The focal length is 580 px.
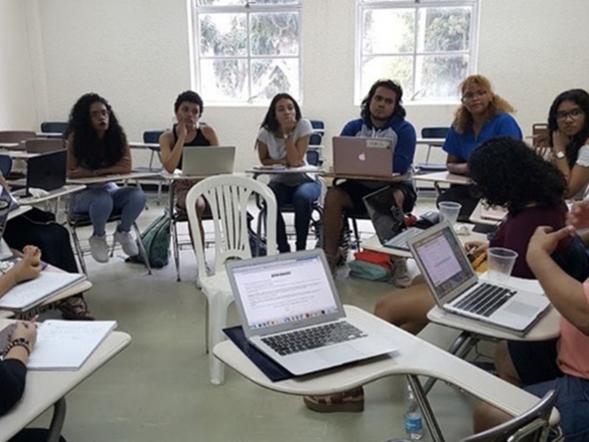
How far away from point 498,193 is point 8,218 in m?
2.22

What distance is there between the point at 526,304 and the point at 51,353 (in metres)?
1.30

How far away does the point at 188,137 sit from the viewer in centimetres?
423

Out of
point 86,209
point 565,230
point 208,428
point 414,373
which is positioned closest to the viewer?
point 414,373

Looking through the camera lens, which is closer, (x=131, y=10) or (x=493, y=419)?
(x=493, y=419)

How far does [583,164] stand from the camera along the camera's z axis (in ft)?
10.1

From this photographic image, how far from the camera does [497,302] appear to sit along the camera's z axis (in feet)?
5.61

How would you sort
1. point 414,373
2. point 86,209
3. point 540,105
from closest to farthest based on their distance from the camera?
point 414,373, point 86,209, point 540,105

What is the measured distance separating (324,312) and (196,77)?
5.90m

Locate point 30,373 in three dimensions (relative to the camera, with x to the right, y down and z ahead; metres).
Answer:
(-0.61, 0.35, 1.35)

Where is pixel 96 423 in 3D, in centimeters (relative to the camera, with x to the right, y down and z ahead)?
(-78, 80, 230)

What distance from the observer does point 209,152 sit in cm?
375

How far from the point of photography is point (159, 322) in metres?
3.28

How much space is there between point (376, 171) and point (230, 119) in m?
3.60

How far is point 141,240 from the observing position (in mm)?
4159

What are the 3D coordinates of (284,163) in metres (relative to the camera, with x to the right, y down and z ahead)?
(-0.08, -0.42, 4.24)

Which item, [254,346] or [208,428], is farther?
[208,428]

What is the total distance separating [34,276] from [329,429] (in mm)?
1205

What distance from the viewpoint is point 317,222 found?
4.30 m

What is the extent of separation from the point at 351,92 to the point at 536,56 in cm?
198

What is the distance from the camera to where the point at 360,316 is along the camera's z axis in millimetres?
1599

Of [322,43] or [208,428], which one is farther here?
[322,43]

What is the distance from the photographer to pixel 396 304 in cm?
220
